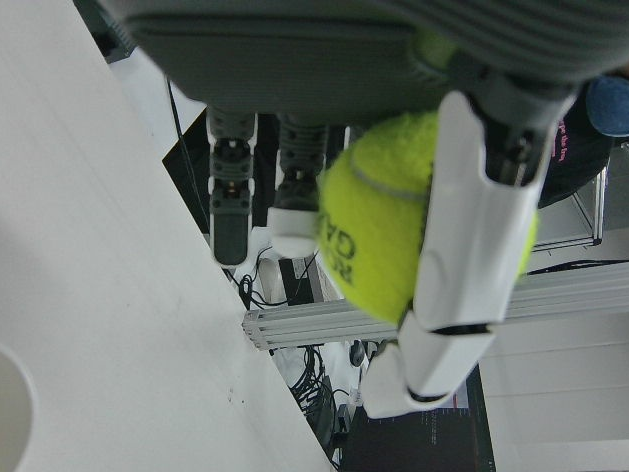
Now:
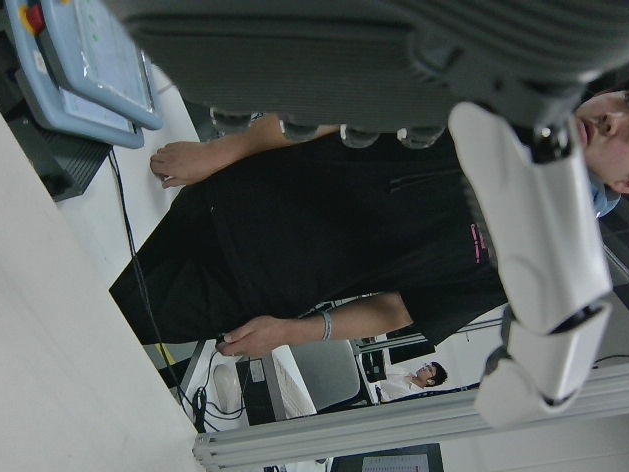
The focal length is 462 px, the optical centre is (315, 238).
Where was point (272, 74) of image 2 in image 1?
on the gripper
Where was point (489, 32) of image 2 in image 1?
on the gripper
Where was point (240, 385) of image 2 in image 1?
[283, 280]
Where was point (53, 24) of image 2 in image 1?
out of view
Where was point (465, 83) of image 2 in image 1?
on the gripper
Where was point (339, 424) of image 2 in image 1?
hidden
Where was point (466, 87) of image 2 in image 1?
on the gripper
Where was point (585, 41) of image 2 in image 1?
on the gripper
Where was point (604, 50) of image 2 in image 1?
on the gripper
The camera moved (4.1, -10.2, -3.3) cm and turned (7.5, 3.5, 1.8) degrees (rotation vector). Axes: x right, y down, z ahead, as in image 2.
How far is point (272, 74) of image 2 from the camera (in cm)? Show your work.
Same point in image 1: it moves with the camera, so can't triangulate
Estimated depth ≈ 8.8 cm
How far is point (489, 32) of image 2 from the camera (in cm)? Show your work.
Same point in image 1: it moves with the camera, so can't triangulate
Estimated depth ≈ 7.0 cm
